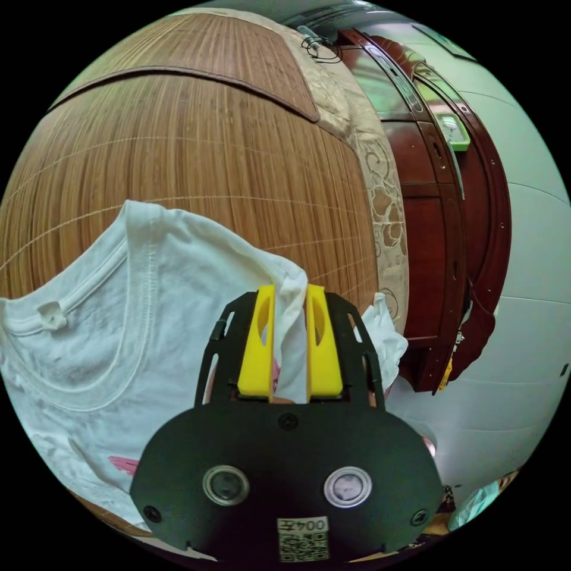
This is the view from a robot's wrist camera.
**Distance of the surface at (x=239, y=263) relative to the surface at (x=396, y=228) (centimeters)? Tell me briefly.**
Looks like 62.1 centimetres.

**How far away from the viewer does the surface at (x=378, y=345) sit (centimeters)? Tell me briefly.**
Around 38.0 centimetres.

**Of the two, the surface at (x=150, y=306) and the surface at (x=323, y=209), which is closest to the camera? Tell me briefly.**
The surface at (x=150, y=306).

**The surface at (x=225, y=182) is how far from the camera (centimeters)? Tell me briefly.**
16.6 centimetres or so.

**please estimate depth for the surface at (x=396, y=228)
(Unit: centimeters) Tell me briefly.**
Roughly 53.3 centimetres.

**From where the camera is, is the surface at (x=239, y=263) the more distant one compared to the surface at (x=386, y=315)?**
no

